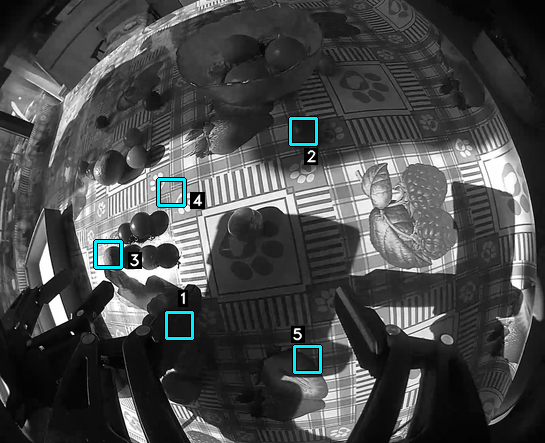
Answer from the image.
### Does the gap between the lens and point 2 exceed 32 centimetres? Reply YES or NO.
NO

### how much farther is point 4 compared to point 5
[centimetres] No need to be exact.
3

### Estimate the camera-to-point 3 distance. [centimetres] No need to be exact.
15

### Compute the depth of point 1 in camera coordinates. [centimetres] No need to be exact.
8

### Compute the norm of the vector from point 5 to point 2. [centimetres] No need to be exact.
17

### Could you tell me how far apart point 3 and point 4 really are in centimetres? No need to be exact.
9

